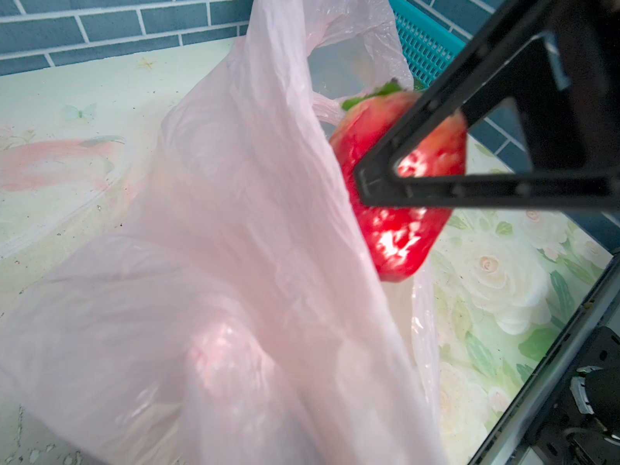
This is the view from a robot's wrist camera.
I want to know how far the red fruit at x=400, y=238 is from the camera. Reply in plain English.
Along the camera's viewing axis, the red fruit at x=400, y=238 is 0.078m out.
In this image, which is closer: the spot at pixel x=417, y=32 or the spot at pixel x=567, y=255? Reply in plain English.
Between the spot at pixel x=417, y=32 and the spot at pixel x=567, y=255, the one that comes first in depth is the spot at pixel x=567, y=255.
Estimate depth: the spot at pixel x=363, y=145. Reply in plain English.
The image puts the spot at pixel x=363, y=145 at a depth of 0.079m.
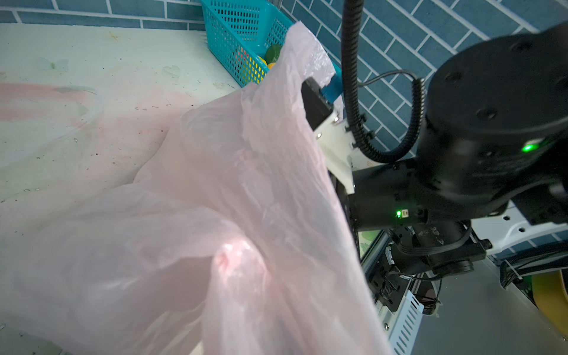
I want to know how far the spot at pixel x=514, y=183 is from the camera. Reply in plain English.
Along the camera's viewing axis, the spot at pixel x=514, y=183 is 0.102m out.
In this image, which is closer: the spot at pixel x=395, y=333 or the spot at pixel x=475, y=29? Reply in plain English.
Between the spot at pixel x=395, y=333 and the spot at pixel x=475, y=29, the one that comes first in depth is the spot at pixel x=395, y=333.
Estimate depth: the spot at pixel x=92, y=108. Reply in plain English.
The image puts the spot at pixel x=92, y=108 at a depth of 0.332m.
